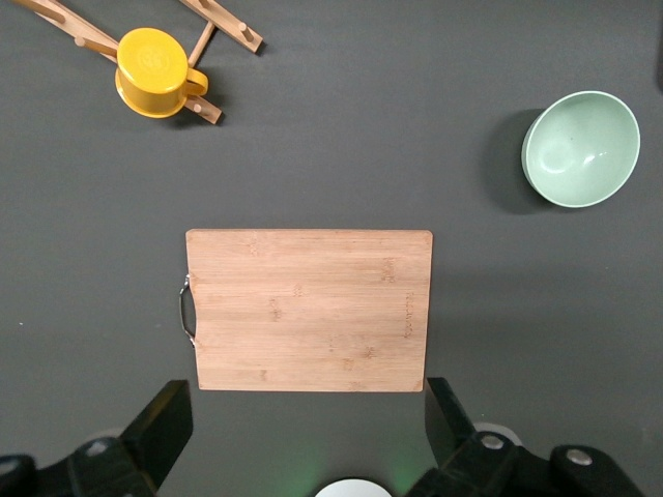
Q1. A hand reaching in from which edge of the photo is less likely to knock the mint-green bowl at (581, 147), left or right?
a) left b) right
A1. a

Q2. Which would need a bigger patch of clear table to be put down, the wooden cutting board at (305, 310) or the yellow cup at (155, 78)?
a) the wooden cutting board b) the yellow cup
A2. a

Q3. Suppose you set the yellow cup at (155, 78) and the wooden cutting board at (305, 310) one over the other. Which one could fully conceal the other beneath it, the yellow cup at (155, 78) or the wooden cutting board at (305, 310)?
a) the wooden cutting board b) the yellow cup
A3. a

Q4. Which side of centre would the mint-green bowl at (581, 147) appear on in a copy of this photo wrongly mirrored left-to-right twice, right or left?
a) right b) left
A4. a

